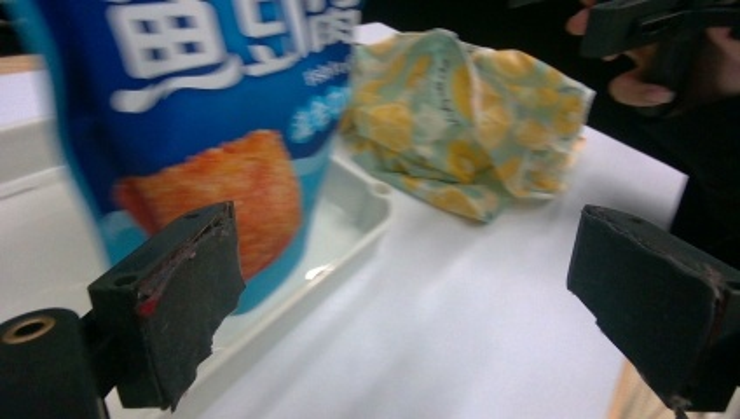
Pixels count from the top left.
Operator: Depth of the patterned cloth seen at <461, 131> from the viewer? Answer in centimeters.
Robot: ~28.0 cm
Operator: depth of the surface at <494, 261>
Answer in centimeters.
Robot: ~28.1 cm
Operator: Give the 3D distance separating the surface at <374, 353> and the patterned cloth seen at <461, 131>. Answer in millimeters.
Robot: ~168 mm
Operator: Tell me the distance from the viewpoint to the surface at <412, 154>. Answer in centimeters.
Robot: ~30.4 cm
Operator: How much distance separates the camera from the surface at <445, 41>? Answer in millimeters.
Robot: ~261 mm
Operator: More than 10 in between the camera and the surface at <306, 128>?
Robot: nope
